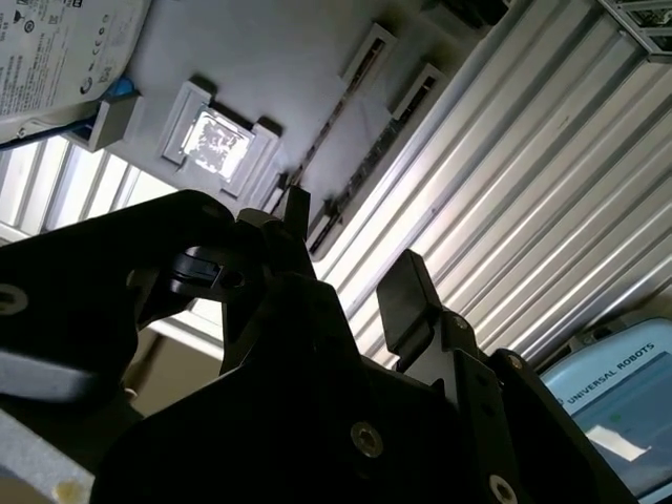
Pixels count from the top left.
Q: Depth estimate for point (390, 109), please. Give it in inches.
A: 10.4 in
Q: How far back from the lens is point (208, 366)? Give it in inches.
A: 15.0 in
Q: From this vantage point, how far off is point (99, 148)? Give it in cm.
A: 24.5 cm
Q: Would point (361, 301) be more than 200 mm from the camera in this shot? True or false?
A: True
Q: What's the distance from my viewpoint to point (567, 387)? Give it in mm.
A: 340 mm
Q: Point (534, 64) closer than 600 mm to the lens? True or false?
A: True
